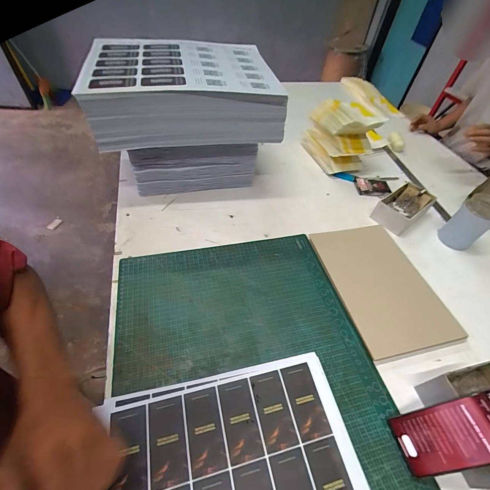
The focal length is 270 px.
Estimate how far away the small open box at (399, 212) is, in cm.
74.1
